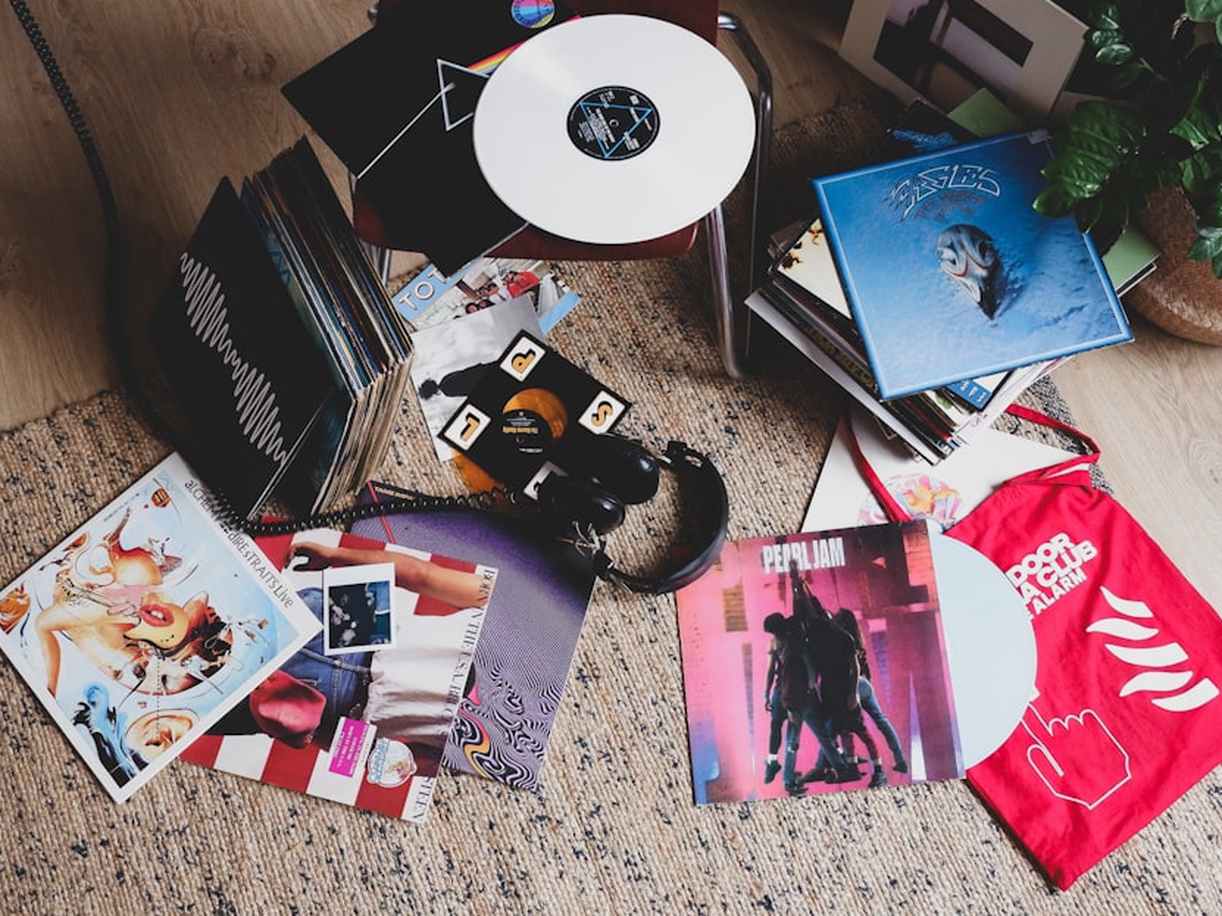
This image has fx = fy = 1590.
[request] Has the pink album cover at (816, 665) got more than 3 m of space between it and the camera?
[reply] No.
[request] What's the distance from my viewpoint to the red tote bag at (1103, 671)?
[reply] 1.9 m.
[request] For this image, determine the depth of the white vinyl record at (615, 128).
[reply] 1.6 m.
[request] please estimate depth for the surface at (674, 499)
[reply] 1.9 m.
[request] Measure how far the purple album cover at (505, 634) and the white vinyl record at (615, 128) are from each other.
[reply] 0.6 m.
[request] Quick one: depth of the purple album cover at (505, 634)?
[reply] 1.9 m.
[request] Please determine how far apart the pink album cover at (816, 665) and the red tote bag at (1103, 671) are.
[reply] 0.3 m.
